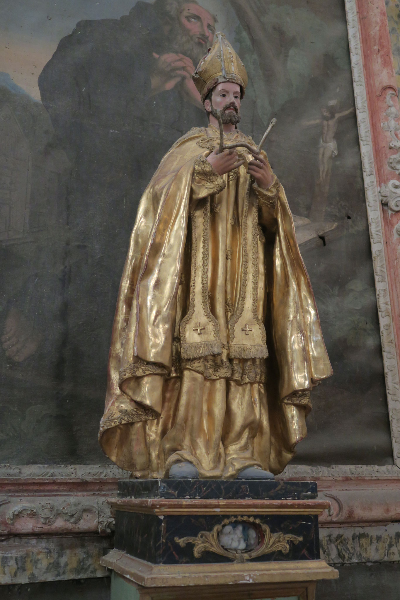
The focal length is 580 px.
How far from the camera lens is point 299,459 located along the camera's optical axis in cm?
400

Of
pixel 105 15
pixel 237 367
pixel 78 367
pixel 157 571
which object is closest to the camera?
pixel 157 571

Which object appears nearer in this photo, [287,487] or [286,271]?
[287,487]

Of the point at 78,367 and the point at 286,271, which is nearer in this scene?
the point at 286,271

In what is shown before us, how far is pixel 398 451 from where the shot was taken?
4.20 m

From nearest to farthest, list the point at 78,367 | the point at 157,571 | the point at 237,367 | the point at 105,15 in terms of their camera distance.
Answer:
1. the point at 157,571
2. the point at 237,367
3. the point at 78,367
4. the point at 105,15

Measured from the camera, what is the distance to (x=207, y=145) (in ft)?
9.52

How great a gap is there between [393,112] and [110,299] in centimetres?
293

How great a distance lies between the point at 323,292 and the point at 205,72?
210cm

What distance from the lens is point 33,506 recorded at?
3201 mm

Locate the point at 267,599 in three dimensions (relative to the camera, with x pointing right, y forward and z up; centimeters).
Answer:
(25, 217, -113)

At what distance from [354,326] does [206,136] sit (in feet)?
7.14

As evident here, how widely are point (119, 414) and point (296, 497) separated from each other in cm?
81

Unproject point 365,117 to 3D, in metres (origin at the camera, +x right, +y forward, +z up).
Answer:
(1.44, 4.99, 1.58)

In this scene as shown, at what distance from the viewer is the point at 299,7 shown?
5145mm

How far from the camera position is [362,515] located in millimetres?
3805

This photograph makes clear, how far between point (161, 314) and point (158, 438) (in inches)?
22.0

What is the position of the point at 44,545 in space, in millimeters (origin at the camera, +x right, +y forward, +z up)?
(-859, 3189, -1359)

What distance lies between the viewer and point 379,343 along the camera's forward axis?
4.50 meters

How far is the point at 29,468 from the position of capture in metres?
3.35

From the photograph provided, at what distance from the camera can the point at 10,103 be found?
3965 mm

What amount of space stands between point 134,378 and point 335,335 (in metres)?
2.40

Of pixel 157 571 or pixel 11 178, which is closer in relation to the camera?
pixel 157 571
